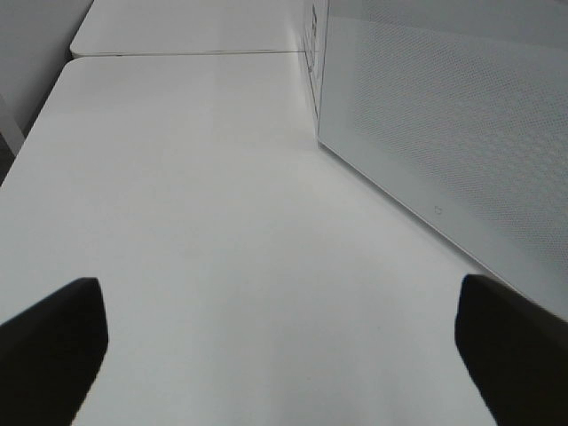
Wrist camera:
(1) The spot at [293, 48] and the spot at [259, 212]: which of them is farther from the lens?
Solution: spot at [293, 48]
(2) How far away does the spot at [78, 44] sit from the point where this was shot? (Unit: centimetres) A rough figure will do.
Solution: 72
(3) Checking: how far is the spot at [346, 48] from my camera right now? (Unit: centimetres) A rough figure will do.
Solution: 42
(4) For the log: distance between the spot at [295, 388] and the spot at [293, 48]? (Unit: centimetres) A rough figure will do.
Solution: 53
(5) Is the spot at [295, 388] at a shallower depth than the spot at [217, 222]? True or false?
Solution: true
(6) Depth of the spot at [390, 363] from the viewer? (Unit: centimetres) A rough figure will do.
Solution: 35
